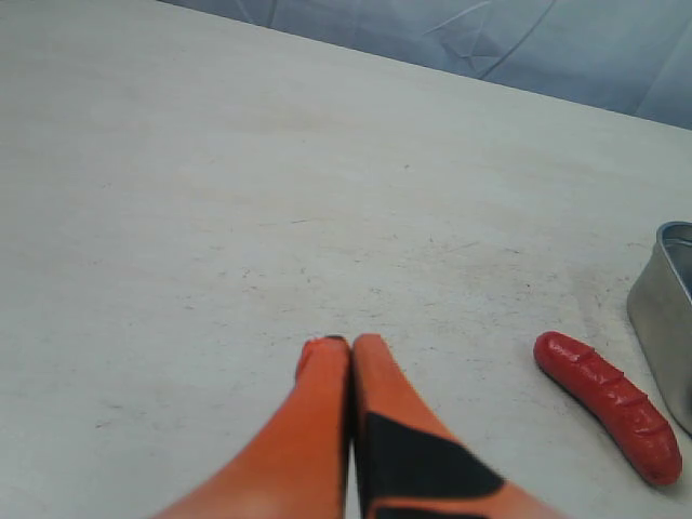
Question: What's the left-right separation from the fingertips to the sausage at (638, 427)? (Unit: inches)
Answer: right: 5.9 inches

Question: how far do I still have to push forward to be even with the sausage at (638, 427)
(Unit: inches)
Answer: approximately 4.9 inches

